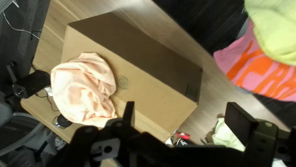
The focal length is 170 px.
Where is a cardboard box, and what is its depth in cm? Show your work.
Location: (153, 100)
Edge pixels: (65, 34), (191, 112)
Apparent span = √((191 − 65)² + (112 − 34)²) = 148 px
Actual span ≈ 46.3 cm
Depth = focal length × actual span ÷ apparent span = 170 × 46.3 ÷ 148 = 53.2 cm
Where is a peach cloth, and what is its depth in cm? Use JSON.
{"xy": [80, 90], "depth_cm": 54.0}
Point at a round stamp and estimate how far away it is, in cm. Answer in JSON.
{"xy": [123, 82], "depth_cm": 54.7}
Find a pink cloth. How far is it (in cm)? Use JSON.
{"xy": [260, 71], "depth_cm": 32.0}
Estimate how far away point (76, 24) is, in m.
0.523
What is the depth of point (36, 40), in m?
2.074
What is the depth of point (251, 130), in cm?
12.3
